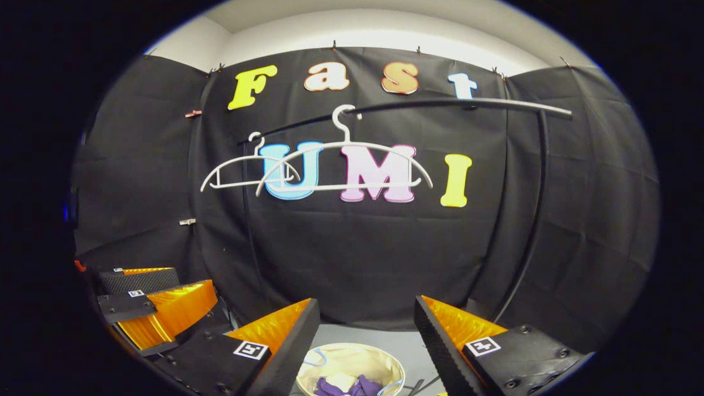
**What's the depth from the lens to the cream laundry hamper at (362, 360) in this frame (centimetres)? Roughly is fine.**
50 centimetres

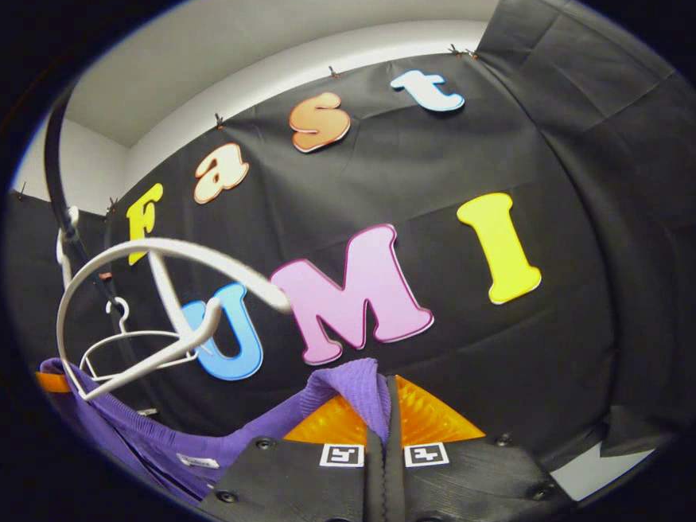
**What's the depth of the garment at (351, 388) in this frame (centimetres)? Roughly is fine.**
11 centimetres

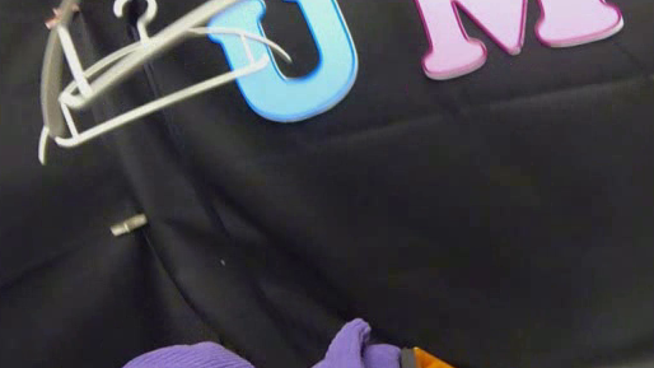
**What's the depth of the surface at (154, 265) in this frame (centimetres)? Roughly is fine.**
112 centimetres

